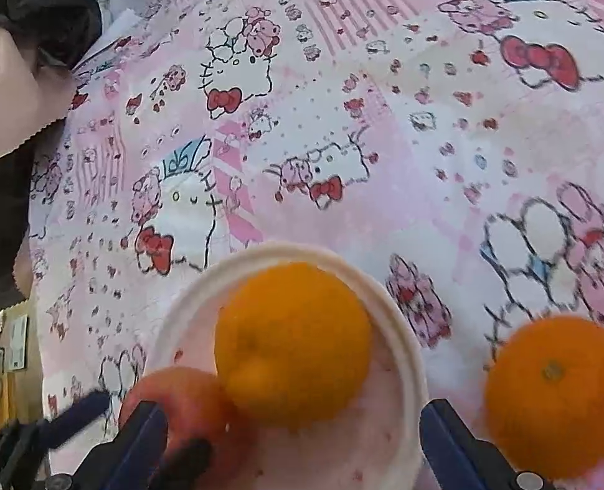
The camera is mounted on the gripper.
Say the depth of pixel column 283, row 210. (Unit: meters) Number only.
0.260
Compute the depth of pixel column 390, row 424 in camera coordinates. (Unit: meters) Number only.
0.181
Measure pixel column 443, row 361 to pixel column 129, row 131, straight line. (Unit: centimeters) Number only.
40.1
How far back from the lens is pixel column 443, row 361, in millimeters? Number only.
187
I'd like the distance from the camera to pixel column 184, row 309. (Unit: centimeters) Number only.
25.9
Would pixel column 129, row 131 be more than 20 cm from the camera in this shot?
Yes
